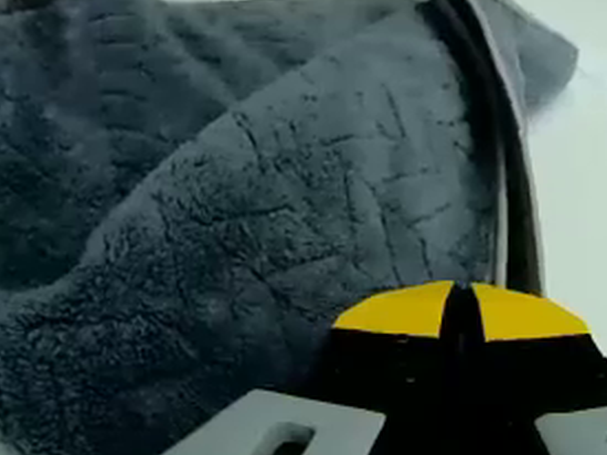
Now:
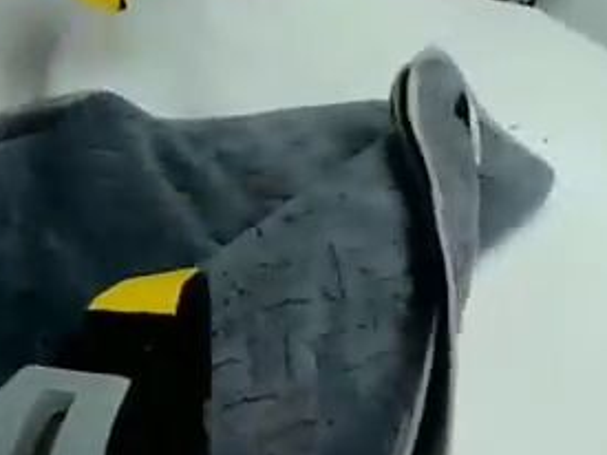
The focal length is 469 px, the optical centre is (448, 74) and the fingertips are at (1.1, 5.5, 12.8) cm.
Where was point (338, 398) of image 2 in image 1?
[409, 255]
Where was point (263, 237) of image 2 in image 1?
[307, 76]
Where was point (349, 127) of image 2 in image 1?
[367, 5]
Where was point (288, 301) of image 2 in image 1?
[343, 137]
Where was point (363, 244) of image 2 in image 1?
[415, 84]
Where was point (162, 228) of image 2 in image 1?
[181, 87]
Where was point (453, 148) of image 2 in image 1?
[488, 6]
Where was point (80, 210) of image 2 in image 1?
[84, 80]
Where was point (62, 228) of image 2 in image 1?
[63, 101]
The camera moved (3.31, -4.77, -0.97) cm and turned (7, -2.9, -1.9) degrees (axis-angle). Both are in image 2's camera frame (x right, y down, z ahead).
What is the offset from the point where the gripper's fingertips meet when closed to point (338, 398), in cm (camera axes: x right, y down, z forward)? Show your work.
Match in image 1: (409, 255)
Lens distortion: too large to triangulate
Depth ~ 14.3 cm
Right of the camera ~ -4.2 cm
Down from the camera ~ 12.3 cm
From the fingertips = (right, down, depth) - fingertips = (-4.2, 12.3, 14.3) - (1.1, 5.5, 12.8) = (-5.3, 6.8, 1.5) cm
If I closed now, would that point be between the fingertips? no
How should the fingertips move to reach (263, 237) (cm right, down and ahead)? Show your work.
Match in image 1: (307, 76)
Lens distortion: too large to triangulate
Depth ~ 17.3 cm
Right of the camera ~ -7.6 cm
Down from the camera ~ 6.7 cm
From the fingertips = (right, down, depth) - fingertips = (-7.6, 6.7, 17.3) - (1.1, 5.5, 12.8) = (-8.7, 1.2, 4.5) cm
If I closed now, would that point be between the fingertips? no
